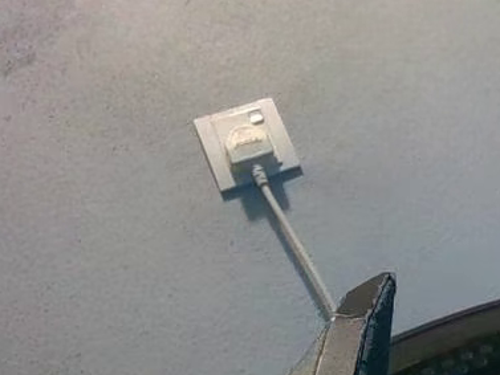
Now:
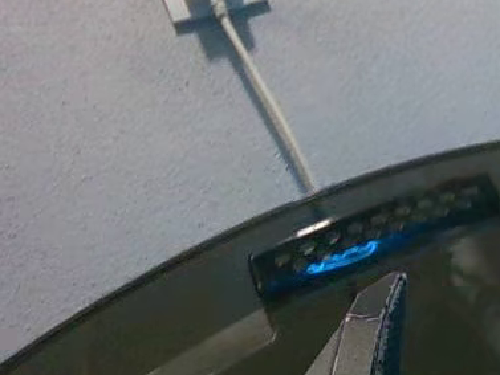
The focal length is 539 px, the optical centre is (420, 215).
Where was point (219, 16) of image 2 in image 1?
[260, 185]
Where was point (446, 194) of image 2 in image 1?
[465, 352]
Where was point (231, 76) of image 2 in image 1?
[269, 234]
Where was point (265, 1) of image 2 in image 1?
[298, 167]
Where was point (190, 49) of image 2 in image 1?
[234, 213]
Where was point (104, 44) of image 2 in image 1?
[161, 212]
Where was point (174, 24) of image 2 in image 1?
[221, 192]
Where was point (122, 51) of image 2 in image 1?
[177, 217]
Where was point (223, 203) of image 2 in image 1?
[263, 349]
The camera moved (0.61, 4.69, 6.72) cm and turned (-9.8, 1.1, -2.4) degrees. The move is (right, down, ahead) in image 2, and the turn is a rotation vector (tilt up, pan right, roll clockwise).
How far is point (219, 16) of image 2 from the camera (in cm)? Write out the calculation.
Same point in image 1: (260, 185)
Lens distortion: small
With the camera's turn undone = (260, 185) rotated by (9.8, -1.1, 2.4) degrees = (248, 83)
Parallax in y = 83 - 16 = 67 px
Pixels from centre = 83 - 215 = -132 px
Depth = (focal length * move down - pixels from centre * move ahead) / parallax = (539 * 4.69 - (-132) * 6.72) / 67 = (2527.91 - (-887.04)) / 67 = 3414.95 / 67 = 51.0 cm
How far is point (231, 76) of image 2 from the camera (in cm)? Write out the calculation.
Same point in image 1: (269, 234)
Lens distortion: small
With the camera's turn undone = (269, 234) rotated by (9.8, -1.1, 2.4) degrees = (258, 135)
Parallax in y = 135 - 76 = 59 px
Pixels from centre = 135 - 215 = -80 px
Depth = (focal length * move down - pixels from centre * move ahead) / parallax = (539 * 4.69 - (-80) * 6.72) / 59 = (2527.91 - (-537.6)) / 59 = 3065.51 / 59 = 52.0 cm
